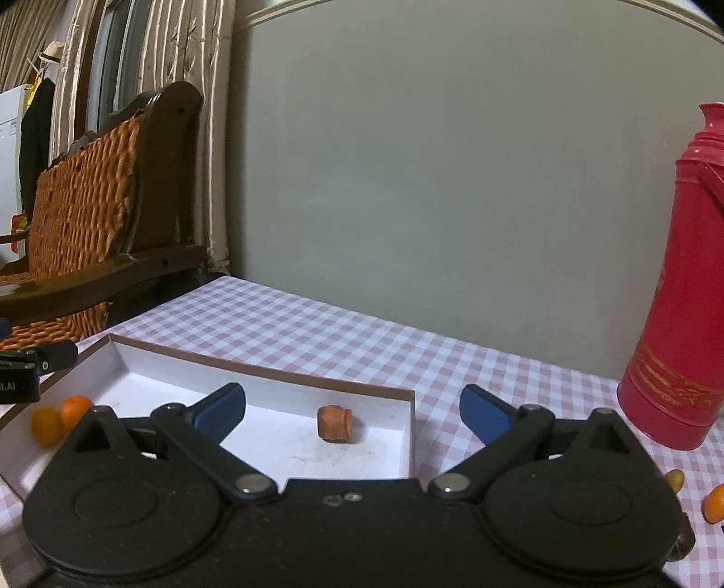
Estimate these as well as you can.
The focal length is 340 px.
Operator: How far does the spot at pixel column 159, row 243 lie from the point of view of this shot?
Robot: 21.9 inches from the camera.
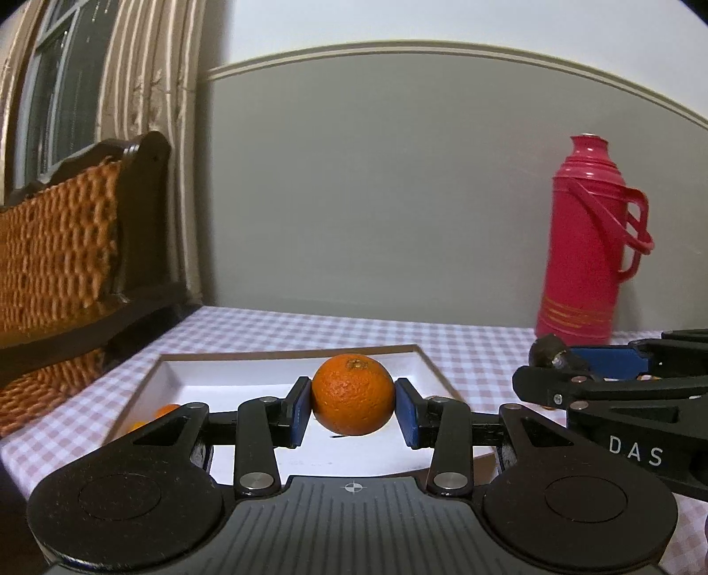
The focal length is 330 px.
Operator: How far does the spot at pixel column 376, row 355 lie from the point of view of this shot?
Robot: 16.1 inches from the camera.
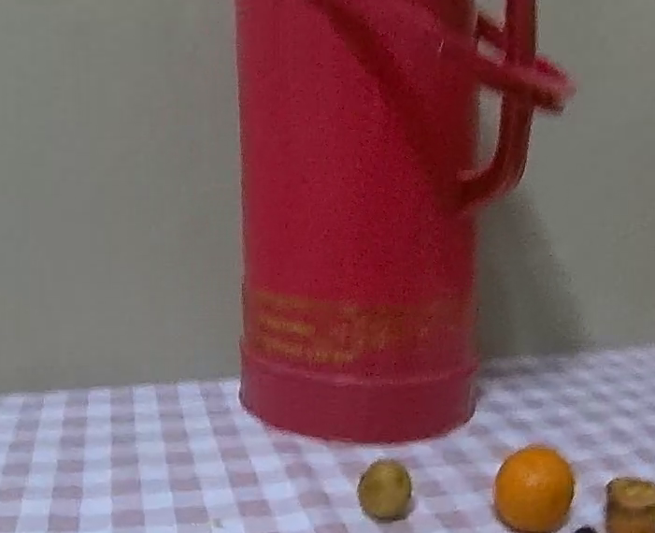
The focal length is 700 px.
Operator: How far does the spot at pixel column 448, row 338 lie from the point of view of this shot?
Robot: 15.6 inches from the camera.
